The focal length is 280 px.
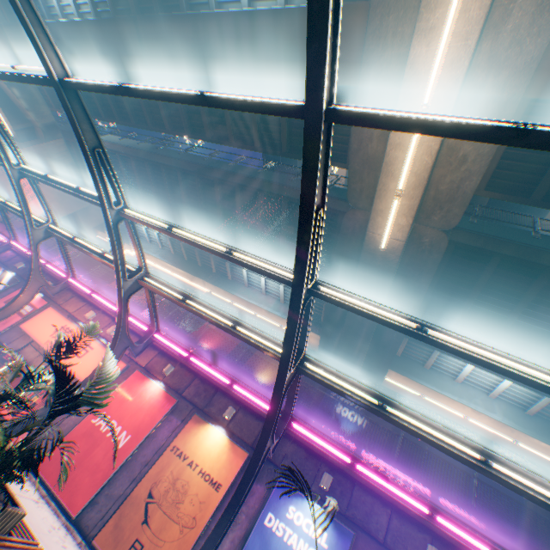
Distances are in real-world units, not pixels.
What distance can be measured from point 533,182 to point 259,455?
43.4ft

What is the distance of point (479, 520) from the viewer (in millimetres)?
8477

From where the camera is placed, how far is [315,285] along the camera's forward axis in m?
6.50

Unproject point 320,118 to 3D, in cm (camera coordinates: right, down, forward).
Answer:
(65, -222, 390)

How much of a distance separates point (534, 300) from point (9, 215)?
3670 centimetres

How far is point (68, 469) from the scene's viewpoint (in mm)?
4762

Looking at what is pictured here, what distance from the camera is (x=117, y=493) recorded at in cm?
913

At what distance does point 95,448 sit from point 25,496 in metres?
2.13

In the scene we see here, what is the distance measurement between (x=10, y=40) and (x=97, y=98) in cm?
640

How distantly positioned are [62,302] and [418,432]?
18.1m

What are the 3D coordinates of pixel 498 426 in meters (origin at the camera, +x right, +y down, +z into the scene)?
(12.36, 8.37, 15.18)

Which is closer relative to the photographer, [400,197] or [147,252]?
[400,197]

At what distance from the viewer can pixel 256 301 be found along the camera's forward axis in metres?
21.8

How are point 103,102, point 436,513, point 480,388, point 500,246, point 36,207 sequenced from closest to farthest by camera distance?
1. point 436,513
2. point 500,246
3. point 480,388
4. point 103,102
5. point 36,207

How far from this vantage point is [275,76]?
10.9 m

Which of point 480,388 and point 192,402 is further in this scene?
point 480,388

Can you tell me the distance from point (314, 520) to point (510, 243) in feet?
43.7

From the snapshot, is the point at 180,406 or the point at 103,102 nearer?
the point at 180,406

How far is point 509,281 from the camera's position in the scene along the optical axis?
12148 mm

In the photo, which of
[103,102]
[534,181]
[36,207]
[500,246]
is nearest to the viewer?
[534,181]

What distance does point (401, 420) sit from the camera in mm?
6910

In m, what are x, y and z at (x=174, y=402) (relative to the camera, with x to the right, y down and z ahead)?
(-4.11, 5.19, 11.19)

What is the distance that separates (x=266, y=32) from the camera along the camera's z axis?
10.1 meters
